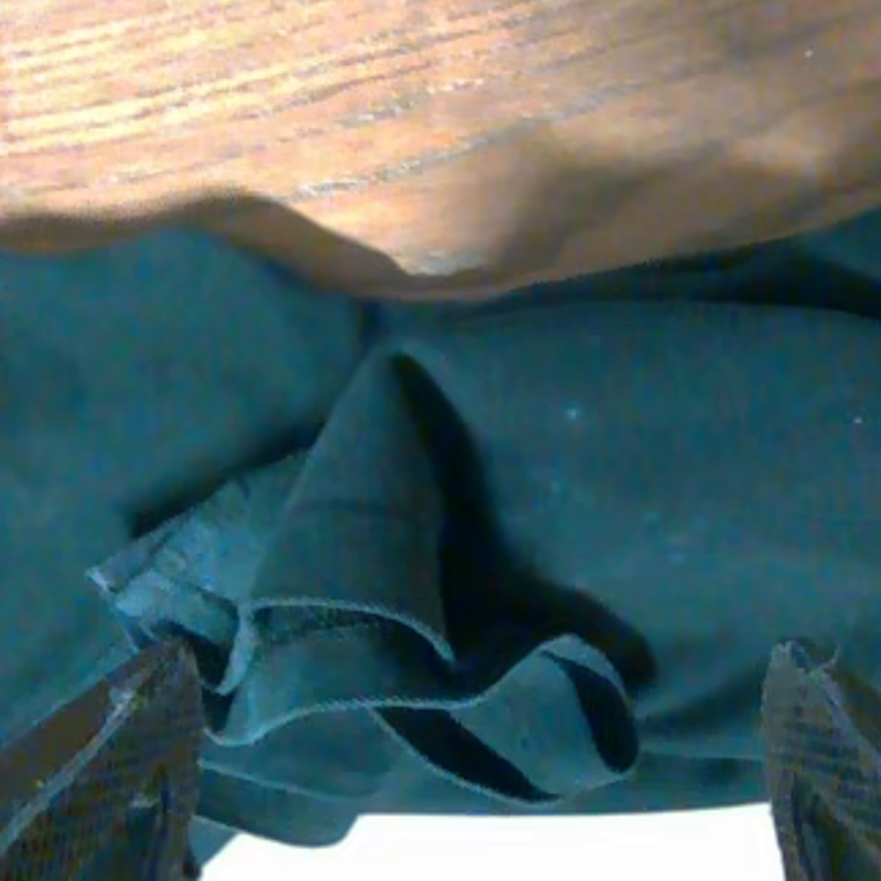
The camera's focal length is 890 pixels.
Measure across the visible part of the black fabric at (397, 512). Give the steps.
Real size ≈ 14.5 cm
Endpoints: (378, 303), (426, 811)
Size in the image = √((426 - 378)² + (811 - 303)²) = 510 px
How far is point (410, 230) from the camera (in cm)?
26.0
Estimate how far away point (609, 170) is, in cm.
24.9
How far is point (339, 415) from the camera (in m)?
0.213
